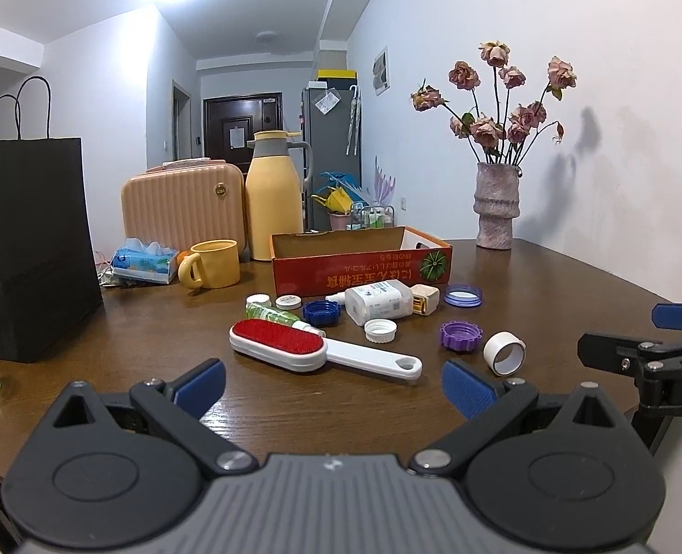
**Question:** I'd like the distance from the camera to the surface at (108, 32). I need it in inches.
**Answer:** around 78.8 inches

**Question:** I'd like the distance from the camera to the surface at (267, 176). I need it in inches.
**Answer:** around 30.0 inches

**Question:** I'd like the distance from the camera to the surface at (218, 423). I need it in inches.
**Answer:** around 11.2 inches

**Question:** I'd like the distance from the camera to the surface at (400, 128). I need it in inches.
**Answer:** around 84.8 inches

**Question:** I'd like the distance from the camera to the surface at (539, 312). I need it in inches.
**Answer:** around 19.6 inches

**Question:** I'd like the distance from the camera to the surface at (308, 416). I need it in inches.
**Answer:** around 11.8 inches

**Question:** Guess how far the surface at (527, 211) is from the lens. I need it in inches.
**Answer:** around 40.2 inches

**Question:** Next, the distance between the surface at (308, 416) and the surface at (539, 312). I need it in inches.
**Answer:** around 16.4 inches

